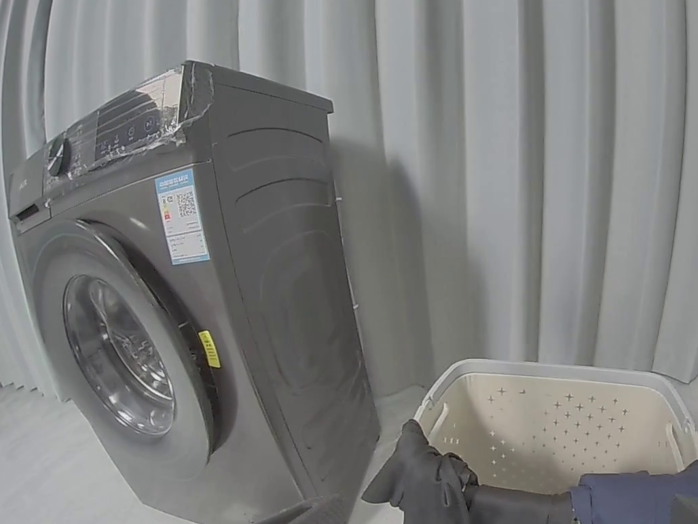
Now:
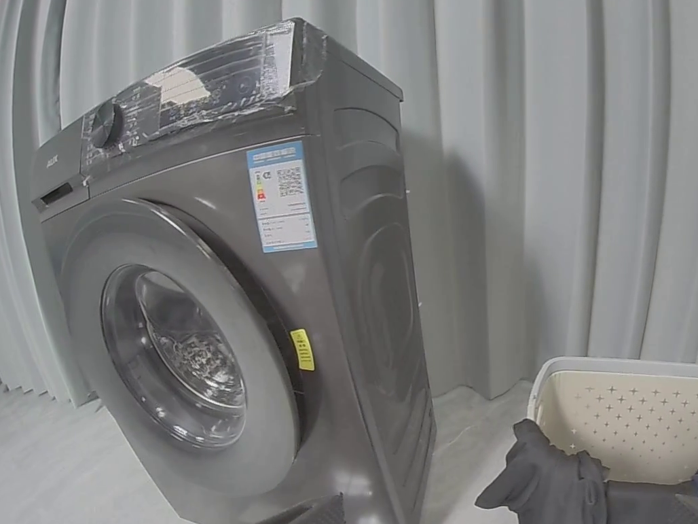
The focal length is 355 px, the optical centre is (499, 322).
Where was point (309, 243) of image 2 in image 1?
[204, 256]
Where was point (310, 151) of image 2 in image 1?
[201, 177]
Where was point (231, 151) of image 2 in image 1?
[144, 179]
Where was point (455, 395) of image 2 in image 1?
[407, 394]
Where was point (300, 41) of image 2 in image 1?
[188, 82]
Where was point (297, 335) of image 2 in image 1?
[204, 336]
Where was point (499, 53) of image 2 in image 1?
[433, 59]
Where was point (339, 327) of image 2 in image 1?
[233, 330]
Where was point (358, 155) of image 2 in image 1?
[264, 172]
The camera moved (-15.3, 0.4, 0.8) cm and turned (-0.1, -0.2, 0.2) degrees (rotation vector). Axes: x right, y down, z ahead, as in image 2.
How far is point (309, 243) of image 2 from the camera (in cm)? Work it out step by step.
Match in image 1: (204, 256)
Lens distortion: too large to triangulate
Estimated depth ~ 33.5 cm
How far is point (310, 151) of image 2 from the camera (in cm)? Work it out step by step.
Match in image 1: (201, 177)
Lens distortion: too large to triangulate
Estimated depth ~ 30.2 cm
